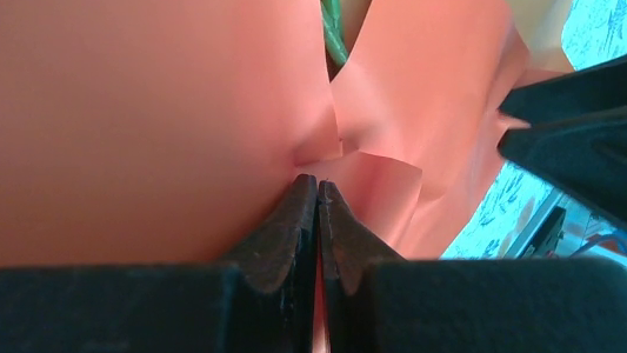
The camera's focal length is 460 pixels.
Please say if the paper at <117, 22> is on the left or right of the tool.
a. left
b. right
Answer: a.
